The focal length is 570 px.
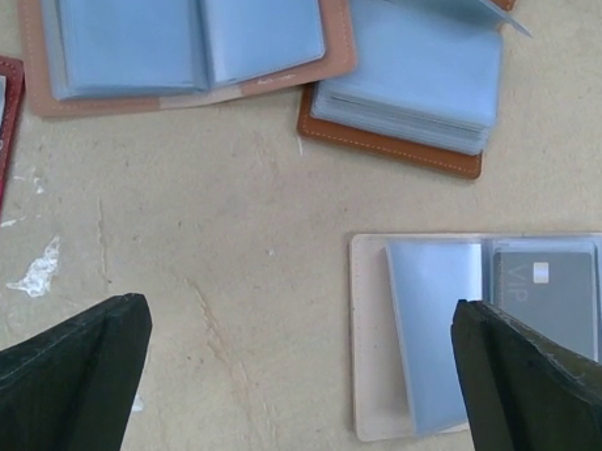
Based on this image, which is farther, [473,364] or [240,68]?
[240,68]

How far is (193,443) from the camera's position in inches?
10.97

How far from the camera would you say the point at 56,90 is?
0.262 m

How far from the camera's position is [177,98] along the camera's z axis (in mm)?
282

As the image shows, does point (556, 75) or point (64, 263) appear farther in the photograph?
point (556, 75)

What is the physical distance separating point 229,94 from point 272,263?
0.087 meters

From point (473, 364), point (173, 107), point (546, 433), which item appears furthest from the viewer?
point (173, 107)

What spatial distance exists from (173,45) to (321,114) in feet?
0.256

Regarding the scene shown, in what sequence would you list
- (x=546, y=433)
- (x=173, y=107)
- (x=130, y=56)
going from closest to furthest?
(x=546, y=433)
(x=130, y=56)
(x=173, y=107)

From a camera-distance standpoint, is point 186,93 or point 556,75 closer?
point 186,93

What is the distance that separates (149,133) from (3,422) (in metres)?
0.213

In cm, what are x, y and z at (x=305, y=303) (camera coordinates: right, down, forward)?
(0.3, 4.0, 29.1)

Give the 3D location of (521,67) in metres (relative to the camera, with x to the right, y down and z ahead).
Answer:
(0.129, -0.092, 0.320)

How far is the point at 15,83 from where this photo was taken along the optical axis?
10.55 inches

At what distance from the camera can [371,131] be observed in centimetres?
29.1

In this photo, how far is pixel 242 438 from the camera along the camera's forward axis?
0.927 feet

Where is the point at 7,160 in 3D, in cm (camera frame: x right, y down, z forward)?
(-13.7, -3.1, 27.0)

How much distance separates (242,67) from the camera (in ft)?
0.891

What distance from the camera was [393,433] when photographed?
29.5 centimetres

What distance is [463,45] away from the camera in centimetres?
29.2

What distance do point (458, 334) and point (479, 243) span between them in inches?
6.67

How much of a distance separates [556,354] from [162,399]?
8.64 inches

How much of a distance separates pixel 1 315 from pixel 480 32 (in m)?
0.277
